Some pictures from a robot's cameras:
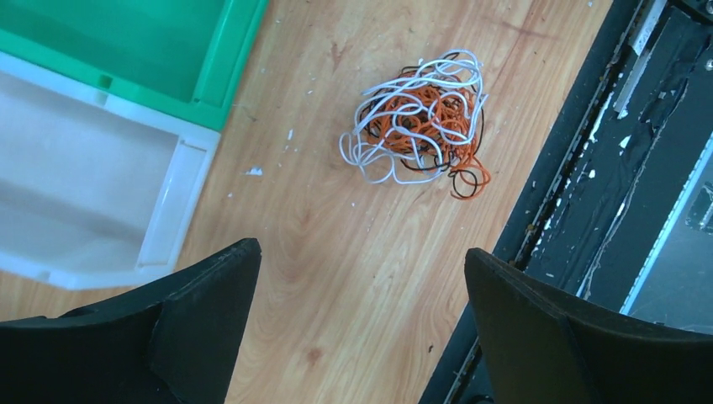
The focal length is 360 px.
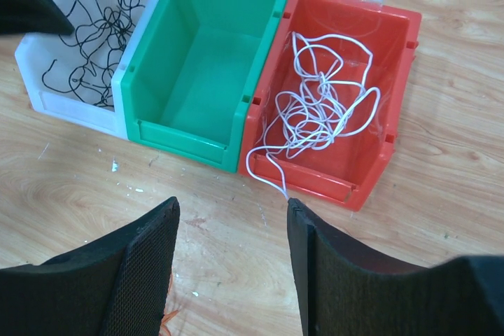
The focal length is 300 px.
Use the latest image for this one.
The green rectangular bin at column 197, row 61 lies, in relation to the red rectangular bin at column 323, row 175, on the left side of it in the image.
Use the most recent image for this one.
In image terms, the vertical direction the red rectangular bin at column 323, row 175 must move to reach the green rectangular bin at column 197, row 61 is up.
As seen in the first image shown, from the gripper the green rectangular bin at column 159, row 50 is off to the left.
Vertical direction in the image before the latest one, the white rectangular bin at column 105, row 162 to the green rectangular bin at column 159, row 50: up.
